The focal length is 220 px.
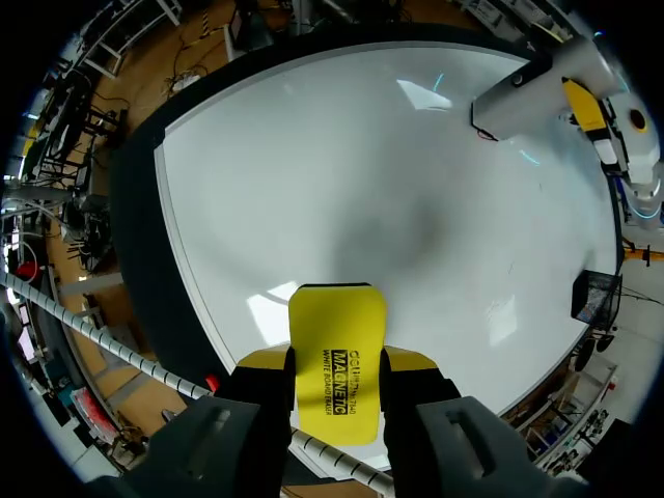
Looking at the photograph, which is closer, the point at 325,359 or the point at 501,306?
the point at 325,359

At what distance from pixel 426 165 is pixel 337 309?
16.7cm

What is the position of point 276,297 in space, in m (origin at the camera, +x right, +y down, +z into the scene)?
(-0.057, 0.040, 0.195)

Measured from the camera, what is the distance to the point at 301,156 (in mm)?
186

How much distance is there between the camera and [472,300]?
0.20 meters

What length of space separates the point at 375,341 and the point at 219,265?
16.6 cm

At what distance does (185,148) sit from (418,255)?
0.905 ft

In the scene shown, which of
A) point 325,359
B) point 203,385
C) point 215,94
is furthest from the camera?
point 203,385

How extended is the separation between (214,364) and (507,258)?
361 mm

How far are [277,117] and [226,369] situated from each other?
0.28 meters

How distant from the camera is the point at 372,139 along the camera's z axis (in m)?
0.18

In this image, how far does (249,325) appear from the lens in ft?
0.65

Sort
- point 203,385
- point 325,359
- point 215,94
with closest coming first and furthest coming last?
1. point 325,359
2. point 215,94
3. point 203,385

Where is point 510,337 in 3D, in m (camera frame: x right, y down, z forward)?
(0.226, 0.109, 0.203)

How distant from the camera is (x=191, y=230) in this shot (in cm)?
18.9

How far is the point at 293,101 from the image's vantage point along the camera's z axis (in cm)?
18.1

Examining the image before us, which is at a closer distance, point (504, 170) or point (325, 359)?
point (325, 359)

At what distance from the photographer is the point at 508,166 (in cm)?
18.7

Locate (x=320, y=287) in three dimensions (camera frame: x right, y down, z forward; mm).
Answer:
(-8, 16, 101)

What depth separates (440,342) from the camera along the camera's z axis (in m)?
0.20

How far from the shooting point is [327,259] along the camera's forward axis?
19.3 cm

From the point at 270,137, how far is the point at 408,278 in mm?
189
